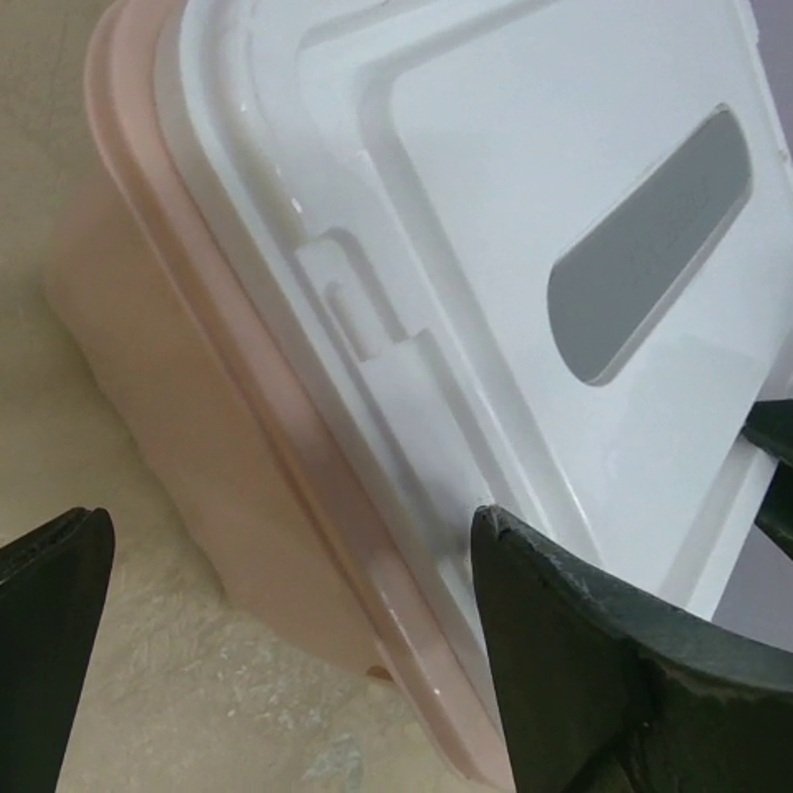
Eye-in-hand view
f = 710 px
The lateral correction needed for the lid at [493, 177] is to the right.
Along the tool axis, the lid at [493, 177] sits beyond the tool tip by 7.6 cm.
